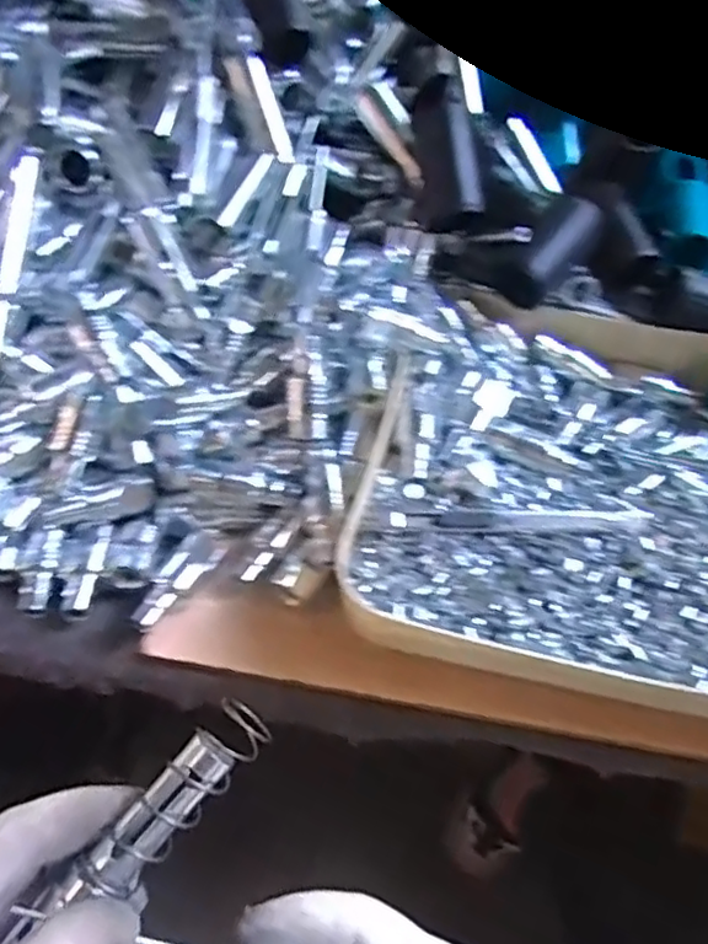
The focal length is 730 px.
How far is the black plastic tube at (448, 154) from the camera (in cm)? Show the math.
Edge pixels: (441, 74), (452, 231)
Physical span ≈ 9.0 cm
Apparent span = √((452 - 441)² + (231 - 74)²) = 157 px
Depth = focal length · physical span / apparent span = 730 · 9.0 / 157 = 41.8 cm
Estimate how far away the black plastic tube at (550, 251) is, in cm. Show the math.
Edge pixels: (588, 199), (518, 306)
Physical span ≈ 7.1 cm
Apparent span = √((588 - 518)² + (306 - 199)²) = 128 px
Depth = focal length · physical span / apparent span = 730 · 7.1 / 128 = 40.5 cm
